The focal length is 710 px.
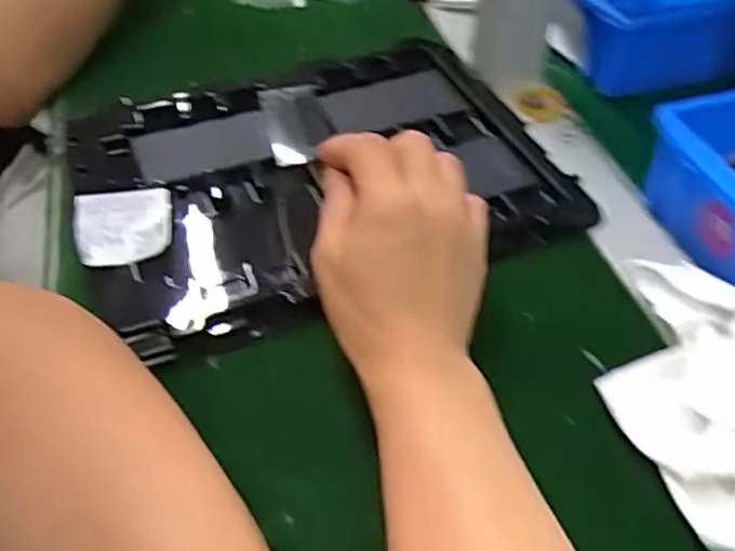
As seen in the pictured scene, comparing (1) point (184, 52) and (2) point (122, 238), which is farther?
(1) point (184, 52)

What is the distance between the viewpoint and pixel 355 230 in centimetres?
30.9

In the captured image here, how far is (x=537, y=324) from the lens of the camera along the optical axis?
0.359m

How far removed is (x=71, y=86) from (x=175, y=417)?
321 mm

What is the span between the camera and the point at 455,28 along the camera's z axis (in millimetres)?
588

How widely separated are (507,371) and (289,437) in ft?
0.370

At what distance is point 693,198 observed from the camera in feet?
1.234

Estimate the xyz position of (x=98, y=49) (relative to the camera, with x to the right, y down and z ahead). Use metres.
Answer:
(-0.198, -0.167, 0.521)

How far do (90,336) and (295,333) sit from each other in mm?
94

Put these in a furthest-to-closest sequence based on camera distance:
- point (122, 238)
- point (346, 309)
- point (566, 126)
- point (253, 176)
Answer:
point (566, 126), point (253, 176), point (122, 238), point (346, 309)

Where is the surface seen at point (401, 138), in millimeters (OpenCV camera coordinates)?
(16, -65, 335)

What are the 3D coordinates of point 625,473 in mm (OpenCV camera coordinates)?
(112, 86, 306)

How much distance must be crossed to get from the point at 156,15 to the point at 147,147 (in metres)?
0.200

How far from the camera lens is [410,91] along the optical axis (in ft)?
1.629

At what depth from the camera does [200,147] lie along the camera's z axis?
1.474 feet

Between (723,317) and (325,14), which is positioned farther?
(325,14)

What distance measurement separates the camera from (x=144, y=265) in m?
0.375

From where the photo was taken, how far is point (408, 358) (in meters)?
0.292

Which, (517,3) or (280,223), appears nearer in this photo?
(280,223)

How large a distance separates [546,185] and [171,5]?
36.6 centimetres

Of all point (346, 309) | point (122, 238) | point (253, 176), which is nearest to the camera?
point (346, 309)

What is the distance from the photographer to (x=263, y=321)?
355 millimetres

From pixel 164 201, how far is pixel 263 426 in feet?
0.520
